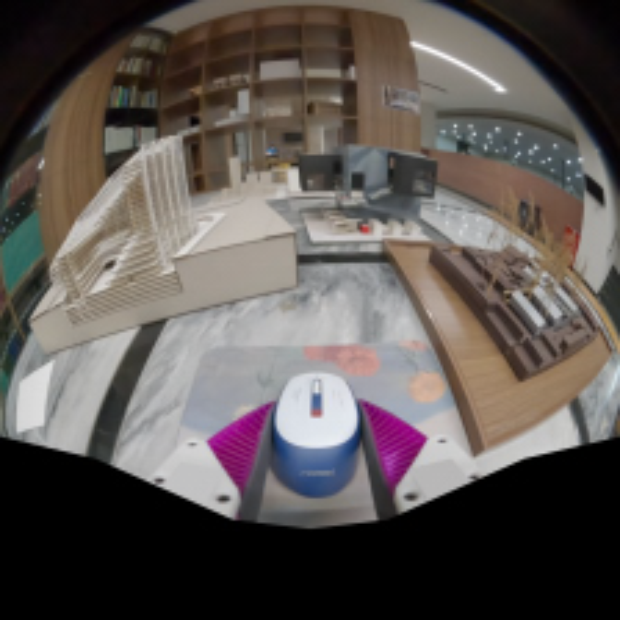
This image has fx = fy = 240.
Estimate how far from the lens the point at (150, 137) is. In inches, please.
It's about 60.1 in away.

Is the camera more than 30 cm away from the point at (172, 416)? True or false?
false

